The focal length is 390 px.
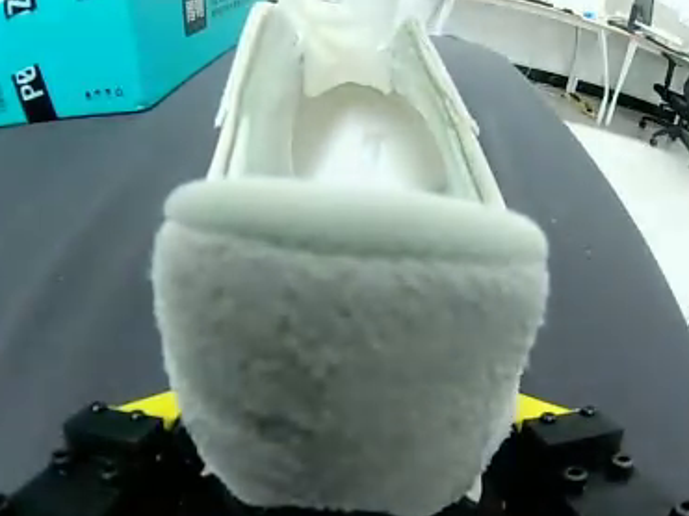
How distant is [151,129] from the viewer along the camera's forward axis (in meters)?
0.29

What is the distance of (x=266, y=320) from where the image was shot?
48 millimetres

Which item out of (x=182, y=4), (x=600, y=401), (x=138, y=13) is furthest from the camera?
(x=182, y=4)

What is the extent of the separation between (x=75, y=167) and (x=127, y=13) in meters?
0.14

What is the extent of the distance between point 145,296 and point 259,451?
0.14 m

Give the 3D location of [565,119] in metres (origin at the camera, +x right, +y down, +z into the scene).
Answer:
(1.504, -0.931, 2.235)

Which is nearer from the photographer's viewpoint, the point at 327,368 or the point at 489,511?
the point at 327,368

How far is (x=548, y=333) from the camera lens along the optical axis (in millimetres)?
159

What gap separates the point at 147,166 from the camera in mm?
249

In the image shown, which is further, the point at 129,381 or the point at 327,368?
the point at 129,381

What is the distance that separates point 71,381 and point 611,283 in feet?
0.90

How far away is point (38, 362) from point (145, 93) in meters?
0.27

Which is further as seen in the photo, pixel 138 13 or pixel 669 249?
pixel 669 249

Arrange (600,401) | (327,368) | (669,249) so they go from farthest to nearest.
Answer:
(669,249)
(600,401)
(327,368)

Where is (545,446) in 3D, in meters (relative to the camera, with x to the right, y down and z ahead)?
(0.040, 0.038, 0.064)

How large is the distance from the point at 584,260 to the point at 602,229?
1.75 inches

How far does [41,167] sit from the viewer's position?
25.4 centimetres

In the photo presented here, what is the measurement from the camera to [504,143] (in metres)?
0.29

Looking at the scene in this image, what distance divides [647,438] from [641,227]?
74.31 inches

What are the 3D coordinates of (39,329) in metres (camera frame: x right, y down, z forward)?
(-0.148, 0.036, 0.146)

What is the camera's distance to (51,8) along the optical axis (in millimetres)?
234

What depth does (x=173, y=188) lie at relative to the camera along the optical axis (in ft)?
0.75

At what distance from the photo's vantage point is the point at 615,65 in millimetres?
2299
